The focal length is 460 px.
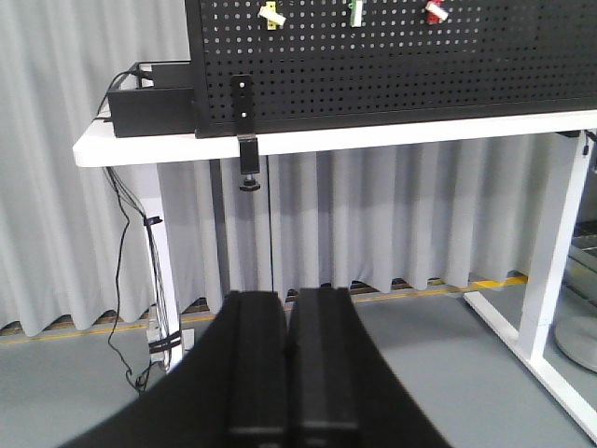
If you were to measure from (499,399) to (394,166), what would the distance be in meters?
0.770

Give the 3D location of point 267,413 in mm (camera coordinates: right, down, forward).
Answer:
(-3, 34, 75)

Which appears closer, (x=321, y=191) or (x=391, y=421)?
(x=391, y=421)

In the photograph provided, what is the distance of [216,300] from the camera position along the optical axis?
1632mm

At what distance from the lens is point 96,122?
0.832 m

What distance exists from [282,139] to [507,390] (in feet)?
3.636

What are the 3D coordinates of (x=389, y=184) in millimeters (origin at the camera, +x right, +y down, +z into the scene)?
(351, -70, 1592)

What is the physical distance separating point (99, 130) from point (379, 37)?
485mm

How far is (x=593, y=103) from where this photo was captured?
0.834 metres

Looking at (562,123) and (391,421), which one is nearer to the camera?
(391,421)

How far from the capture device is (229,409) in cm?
7.4

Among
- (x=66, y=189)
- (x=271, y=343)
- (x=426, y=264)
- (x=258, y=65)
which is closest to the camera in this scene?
(x=271, y=343)

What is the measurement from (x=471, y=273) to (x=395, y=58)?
1.385m

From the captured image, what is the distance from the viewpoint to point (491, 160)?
1.673m

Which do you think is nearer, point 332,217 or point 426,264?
point 332,217

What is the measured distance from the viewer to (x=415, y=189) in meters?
1.639

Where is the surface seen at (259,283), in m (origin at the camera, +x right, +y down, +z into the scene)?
(-0.101, 0.280, 1.634)

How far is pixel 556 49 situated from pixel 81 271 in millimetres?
1459

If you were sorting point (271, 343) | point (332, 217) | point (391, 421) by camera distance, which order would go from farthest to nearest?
point (332, 217) → point (271, 343) → point (391, 421)

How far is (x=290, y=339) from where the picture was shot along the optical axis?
97mm

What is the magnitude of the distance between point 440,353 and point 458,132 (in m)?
0.967

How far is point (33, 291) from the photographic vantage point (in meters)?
1.546

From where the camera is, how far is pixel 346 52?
715mm
